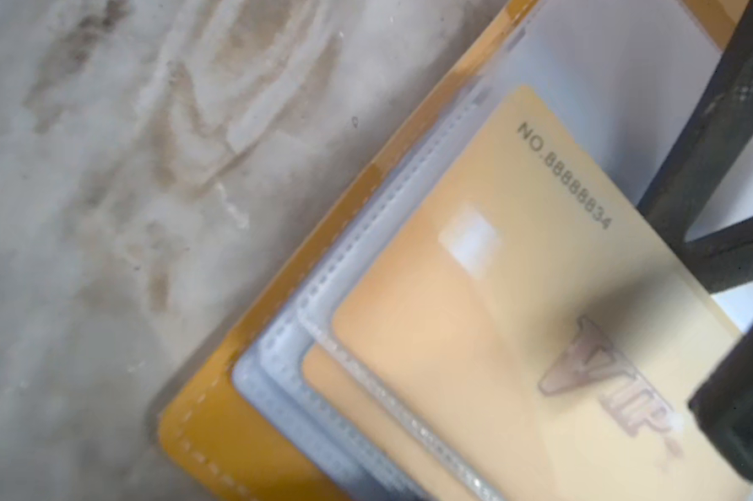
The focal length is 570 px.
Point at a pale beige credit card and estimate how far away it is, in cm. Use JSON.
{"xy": [528, 315], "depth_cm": 9.9}
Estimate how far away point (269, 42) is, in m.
0.110
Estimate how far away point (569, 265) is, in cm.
10.3
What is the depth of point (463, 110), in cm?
10.4
